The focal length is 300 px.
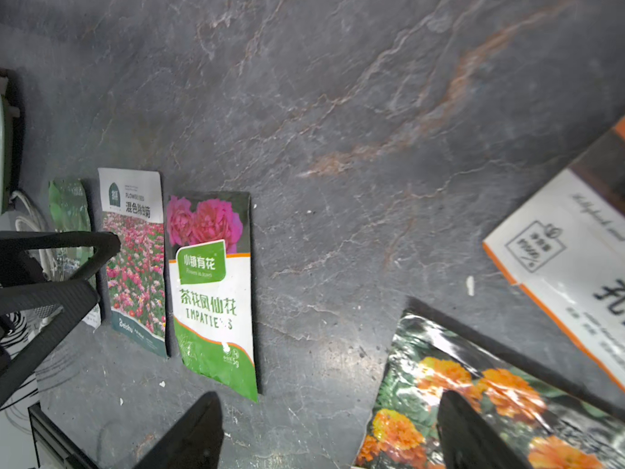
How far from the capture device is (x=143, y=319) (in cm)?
32.8

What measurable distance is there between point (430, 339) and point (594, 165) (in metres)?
0.096

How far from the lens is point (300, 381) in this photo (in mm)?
212

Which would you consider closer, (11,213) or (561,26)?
(561,26)

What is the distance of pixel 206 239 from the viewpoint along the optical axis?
24.2cm

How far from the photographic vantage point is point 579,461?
0.119 meters

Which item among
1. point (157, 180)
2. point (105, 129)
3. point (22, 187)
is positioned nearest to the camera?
point (157, 180)

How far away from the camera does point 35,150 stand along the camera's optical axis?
45.7 centimetres

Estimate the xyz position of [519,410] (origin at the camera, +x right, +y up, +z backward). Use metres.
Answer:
(0.093, -0.074, -0.131)

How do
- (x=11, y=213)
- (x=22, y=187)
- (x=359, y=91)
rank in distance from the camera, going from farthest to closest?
(x=11, y=213)
(x=22, y=187)
(x=359, y=91)

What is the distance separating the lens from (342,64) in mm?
164

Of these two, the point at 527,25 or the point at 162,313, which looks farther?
the point at 162,313

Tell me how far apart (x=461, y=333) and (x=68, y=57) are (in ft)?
1.540

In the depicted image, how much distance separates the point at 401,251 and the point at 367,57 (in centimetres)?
9.5

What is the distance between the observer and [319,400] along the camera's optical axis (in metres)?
0.204

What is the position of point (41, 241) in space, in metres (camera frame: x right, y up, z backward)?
(-0.198, -0.005, -0.236)

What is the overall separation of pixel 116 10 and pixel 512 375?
0.398 meters

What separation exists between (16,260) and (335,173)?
237 mm

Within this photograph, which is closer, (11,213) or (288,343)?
(288,343)

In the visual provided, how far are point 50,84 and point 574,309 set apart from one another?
553 millimetres

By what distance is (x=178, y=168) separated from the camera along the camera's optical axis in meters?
0.264

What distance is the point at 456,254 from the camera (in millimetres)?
141

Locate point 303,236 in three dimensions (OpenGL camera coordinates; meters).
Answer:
(-0.005, -0.001, -0.194)
